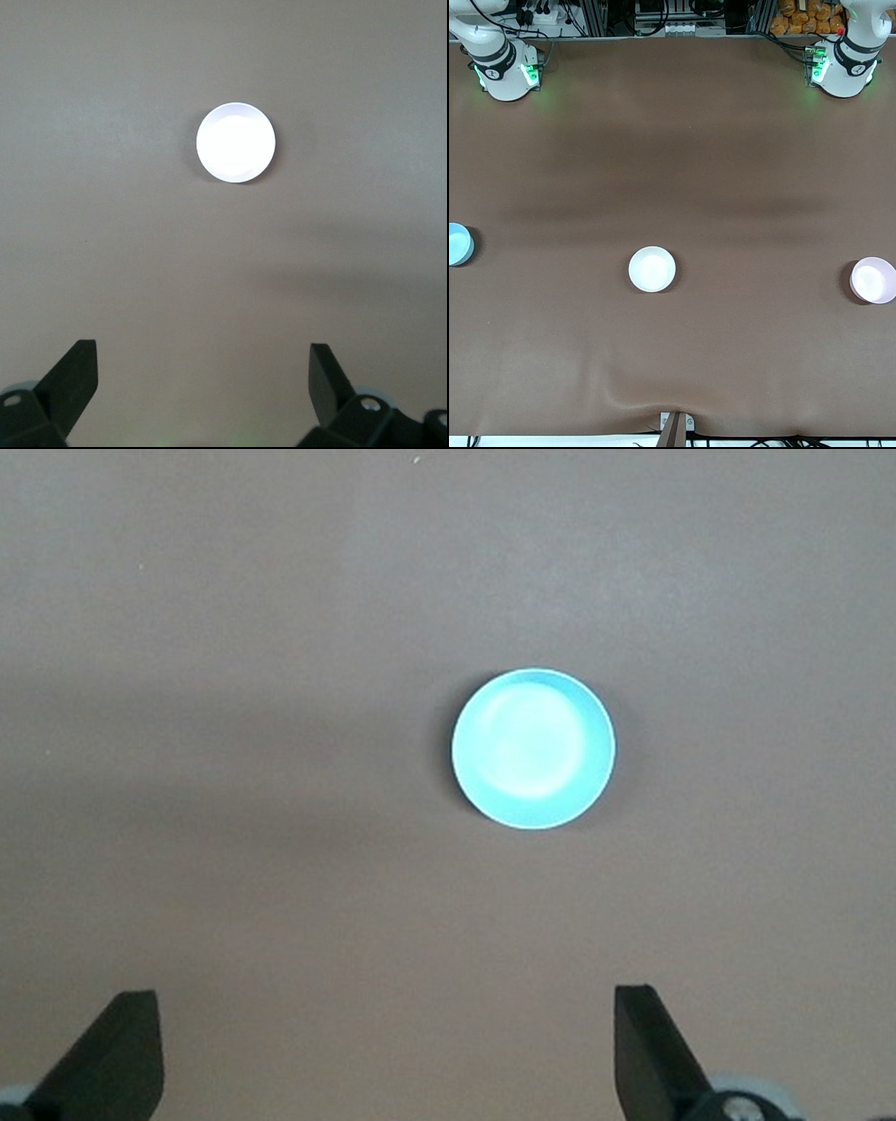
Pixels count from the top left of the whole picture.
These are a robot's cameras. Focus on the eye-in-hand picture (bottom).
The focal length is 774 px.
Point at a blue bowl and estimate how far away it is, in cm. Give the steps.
Pixel: (534, 750)
Edge pixels: (497, 822), (570, 676)
Apparent span = sqrt((570 - 497)^2 + (822 - 676)^2) = 163 px
True span ≈ 12.6 cm
Distance from the camera = focal length * true span / apparent span = 774 * 12.6 / 163 = 59.8 cm
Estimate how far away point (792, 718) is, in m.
0.61
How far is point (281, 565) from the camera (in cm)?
60.0
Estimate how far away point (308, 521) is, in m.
0.59
